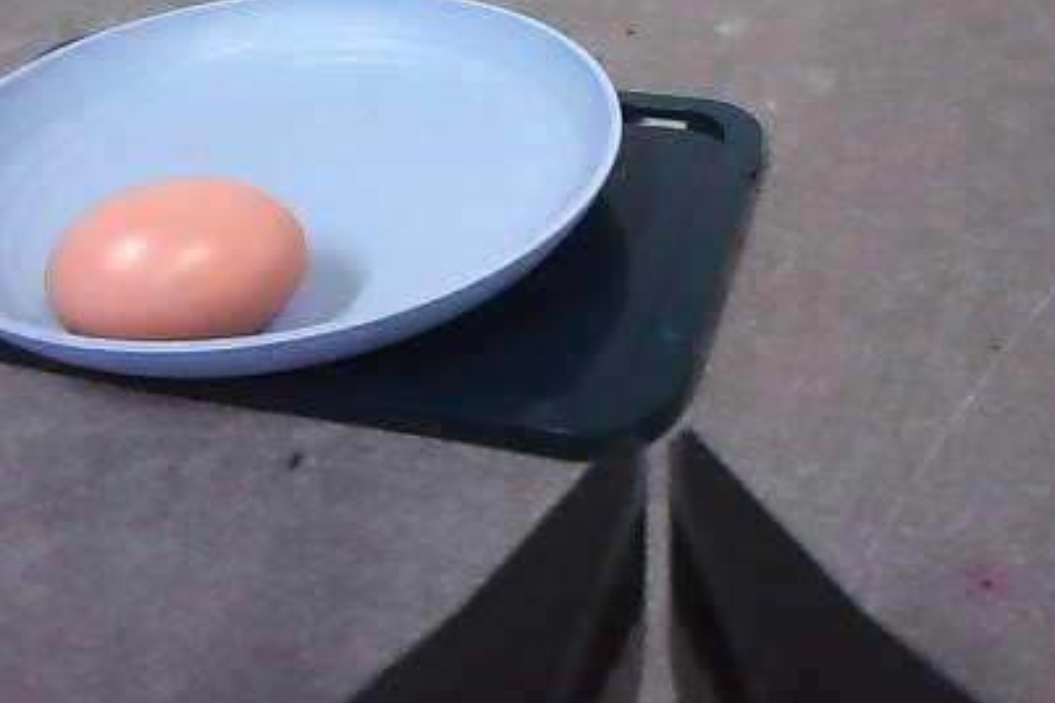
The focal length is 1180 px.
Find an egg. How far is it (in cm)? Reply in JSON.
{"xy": [185, 258], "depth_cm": 27.9}
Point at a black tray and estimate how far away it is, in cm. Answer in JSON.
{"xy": [581, 358], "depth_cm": 30.3}
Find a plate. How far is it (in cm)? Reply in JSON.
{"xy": [434, 135], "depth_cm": 38.6}
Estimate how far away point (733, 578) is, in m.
0.09
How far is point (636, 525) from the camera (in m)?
0.10
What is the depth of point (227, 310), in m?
0.28
